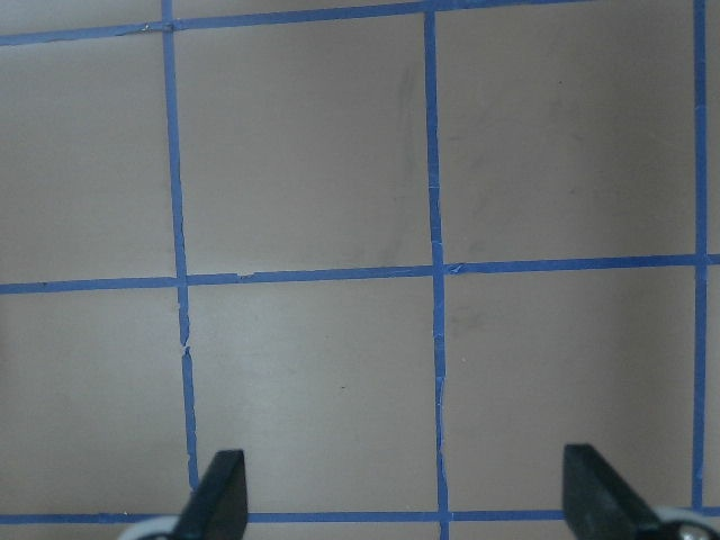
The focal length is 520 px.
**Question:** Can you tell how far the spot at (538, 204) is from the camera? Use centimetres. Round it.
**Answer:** ~47 cm.

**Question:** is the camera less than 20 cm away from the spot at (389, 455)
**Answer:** No.

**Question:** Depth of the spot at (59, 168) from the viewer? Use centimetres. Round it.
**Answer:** ~50 cm.

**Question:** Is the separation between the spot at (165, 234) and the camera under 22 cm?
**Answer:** No.

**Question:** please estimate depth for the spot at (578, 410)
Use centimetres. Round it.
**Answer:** ~48 cm.

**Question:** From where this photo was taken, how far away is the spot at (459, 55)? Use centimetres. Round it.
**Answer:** ~47 cm.

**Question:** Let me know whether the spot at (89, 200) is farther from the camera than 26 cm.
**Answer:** Yes.

